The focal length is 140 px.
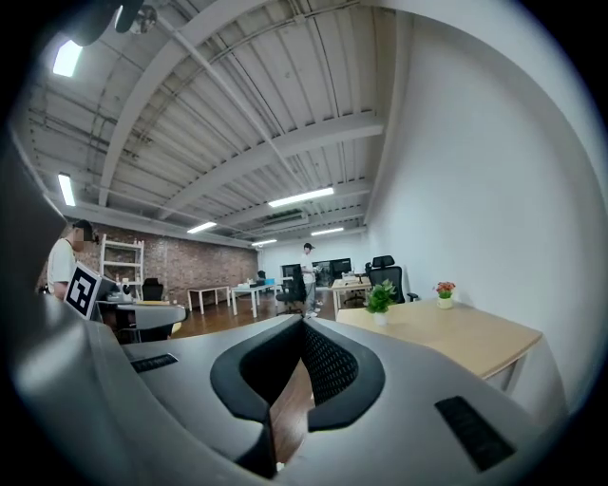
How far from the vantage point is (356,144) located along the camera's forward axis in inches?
126.27

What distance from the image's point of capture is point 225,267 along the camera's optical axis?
30.281ft

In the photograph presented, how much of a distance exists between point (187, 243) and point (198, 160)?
18.556 feet

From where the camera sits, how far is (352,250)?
31.757 ft

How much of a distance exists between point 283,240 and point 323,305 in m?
5.080

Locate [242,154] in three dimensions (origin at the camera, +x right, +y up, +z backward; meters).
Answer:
(-1.495, 2.287, -3.098)

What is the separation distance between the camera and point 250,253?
38.615ft

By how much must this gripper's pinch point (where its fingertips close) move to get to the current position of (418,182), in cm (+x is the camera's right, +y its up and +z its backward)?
(201.9, 113.1, -185.2)

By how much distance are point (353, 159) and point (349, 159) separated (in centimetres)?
15.4

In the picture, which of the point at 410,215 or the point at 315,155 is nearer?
the point at 410,215

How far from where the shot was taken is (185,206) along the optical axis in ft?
16.911

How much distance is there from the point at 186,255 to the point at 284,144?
25.163 feet

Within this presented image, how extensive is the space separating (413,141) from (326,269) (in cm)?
985.0

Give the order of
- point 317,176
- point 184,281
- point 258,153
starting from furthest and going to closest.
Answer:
1. point 184,281
2. point 317,176
3. point 258,153

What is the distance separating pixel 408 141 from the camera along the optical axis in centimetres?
183.2

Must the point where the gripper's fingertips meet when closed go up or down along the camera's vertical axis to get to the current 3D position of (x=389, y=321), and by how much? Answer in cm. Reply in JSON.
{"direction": "down", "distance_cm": 79.8}

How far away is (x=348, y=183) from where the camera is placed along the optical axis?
500.8 cm

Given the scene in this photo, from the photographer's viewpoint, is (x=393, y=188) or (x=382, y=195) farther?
(x=382, y=195)

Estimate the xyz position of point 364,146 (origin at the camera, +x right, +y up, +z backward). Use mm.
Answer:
(1695, 2686, -3273)

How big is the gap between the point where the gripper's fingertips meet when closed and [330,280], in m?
11.202

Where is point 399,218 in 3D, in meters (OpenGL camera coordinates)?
(2.497, 0.672, -3.230)

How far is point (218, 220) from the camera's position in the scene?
7.059m

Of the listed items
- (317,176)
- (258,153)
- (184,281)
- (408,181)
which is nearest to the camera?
(408,181)

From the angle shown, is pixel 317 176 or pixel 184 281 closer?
pixel 317 176

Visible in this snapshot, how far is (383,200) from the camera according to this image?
4.291 meters

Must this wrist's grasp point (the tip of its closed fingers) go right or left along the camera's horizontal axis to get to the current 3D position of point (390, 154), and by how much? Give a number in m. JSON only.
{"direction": "right", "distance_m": 2.059}

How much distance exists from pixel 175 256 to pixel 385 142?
9.473m
